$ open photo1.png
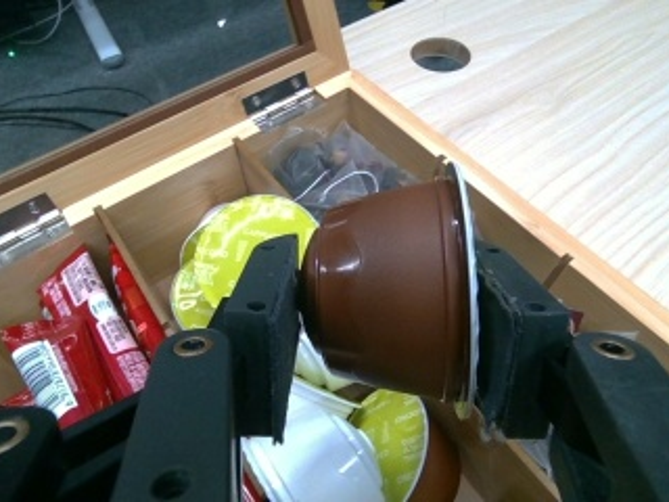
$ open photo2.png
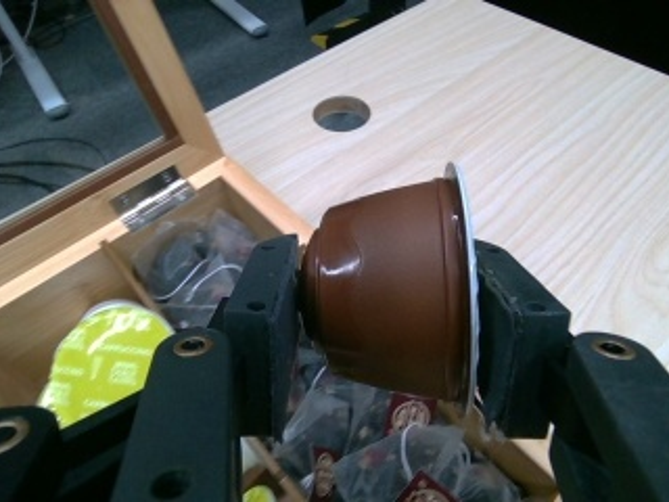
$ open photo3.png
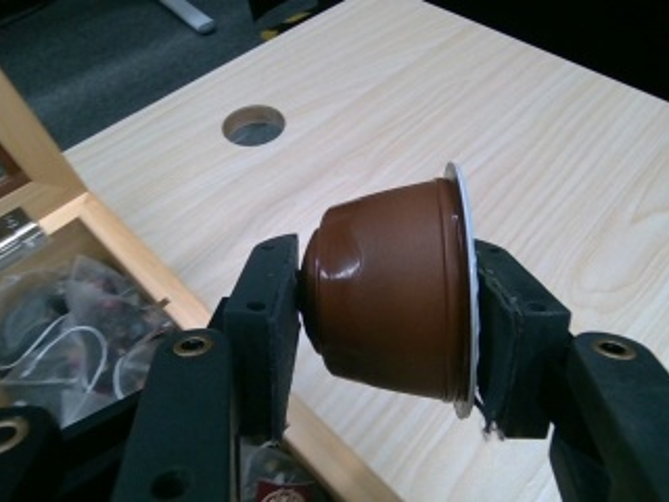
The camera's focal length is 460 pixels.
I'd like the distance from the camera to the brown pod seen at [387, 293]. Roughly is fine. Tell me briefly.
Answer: Approximately 84 mm.
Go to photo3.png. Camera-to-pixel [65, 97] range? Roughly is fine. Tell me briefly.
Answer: It's roughly 1454 mm from the lens.
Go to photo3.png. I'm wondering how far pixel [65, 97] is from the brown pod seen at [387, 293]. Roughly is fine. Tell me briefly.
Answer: Around 1699 mm, point to point.
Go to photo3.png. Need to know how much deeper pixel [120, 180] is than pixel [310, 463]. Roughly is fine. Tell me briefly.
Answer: Approximately 182 mm.
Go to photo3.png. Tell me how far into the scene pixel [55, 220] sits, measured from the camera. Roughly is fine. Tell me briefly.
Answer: 212 mm, roughly.
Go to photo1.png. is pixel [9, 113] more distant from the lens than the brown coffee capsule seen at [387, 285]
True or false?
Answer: true
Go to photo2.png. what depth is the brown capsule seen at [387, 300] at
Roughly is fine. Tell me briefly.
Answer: The depth is 82 mm.
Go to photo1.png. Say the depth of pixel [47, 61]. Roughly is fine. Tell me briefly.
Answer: I'd estimate 1520 mm.
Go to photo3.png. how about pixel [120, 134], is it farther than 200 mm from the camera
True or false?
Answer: true
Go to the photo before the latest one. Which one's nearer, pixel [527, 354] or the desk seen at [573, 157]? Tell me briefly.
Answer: The nearer one is pixel [527, 354].
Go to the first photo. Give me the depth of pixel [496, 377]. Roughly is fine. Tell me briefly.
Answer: About 78 mm from the camera.
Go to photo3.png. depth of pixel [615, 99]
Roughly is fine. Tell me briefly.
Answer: Around 371 mm.
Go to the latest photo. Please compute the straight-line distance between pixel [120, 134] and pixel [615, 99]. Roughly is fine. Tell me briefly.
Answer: About 404 mm, straight-line.
